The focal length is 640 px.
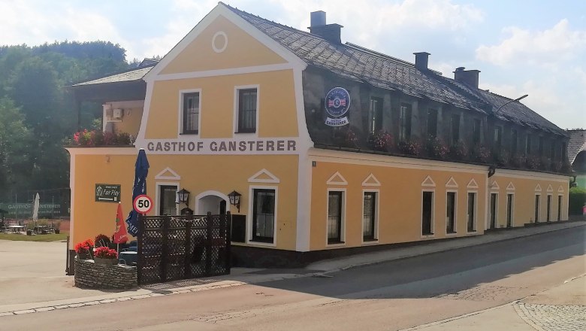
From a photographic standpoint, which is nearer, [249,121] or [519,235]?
[249,121]

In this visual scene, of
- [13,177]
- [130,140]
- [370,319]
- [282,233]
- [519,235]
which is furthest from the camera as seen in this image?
[13,177]

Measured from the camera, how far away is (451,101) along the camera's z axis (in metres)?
29.2

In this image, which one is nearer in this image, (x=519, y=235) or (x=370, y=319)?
(x=370, y=319)

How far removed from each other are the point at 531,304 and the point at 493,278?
4172 millimetres

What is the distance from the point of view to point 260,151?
2136 centimetres

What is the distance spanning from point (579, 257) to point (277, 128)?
1215cm

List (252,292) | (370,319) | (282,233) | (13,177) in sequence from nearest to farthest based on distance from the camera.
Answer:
1. (370,319)
2. (252,292)
3. (282,233)
4. (13,177)

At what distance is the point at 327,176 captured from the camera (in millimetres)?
21109

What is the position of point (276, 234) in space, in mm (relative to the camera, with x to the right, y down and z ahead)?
(-546, 2221, 20750)

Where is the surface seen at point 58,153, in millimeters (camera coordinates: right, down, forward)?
(-24920, -1240, 68375)

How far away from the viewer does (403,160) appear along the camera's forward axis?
981 inches

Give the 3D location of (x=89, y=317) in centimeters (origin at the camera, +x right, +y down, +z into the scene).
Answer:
(-381, 283, 1199)

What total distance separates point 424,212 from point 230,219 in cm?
1082

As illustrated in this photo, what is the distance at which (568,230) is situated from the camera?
3734cm

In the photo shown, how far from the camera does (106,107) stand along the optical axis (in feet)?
95.0

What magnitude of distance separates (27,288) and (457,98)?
21.9 m

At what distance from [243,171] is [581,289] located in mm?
10955

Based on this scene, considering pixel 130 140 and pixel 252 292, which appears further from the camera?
pixel 130 140

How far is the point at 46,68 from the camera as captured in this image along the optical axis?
75750 millimetres

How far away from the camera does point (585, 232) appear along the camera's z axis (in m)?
35.9

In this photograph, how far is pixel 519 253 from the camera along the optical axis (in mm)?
24828

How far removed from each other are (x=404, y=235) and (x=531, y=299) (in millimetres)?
10769
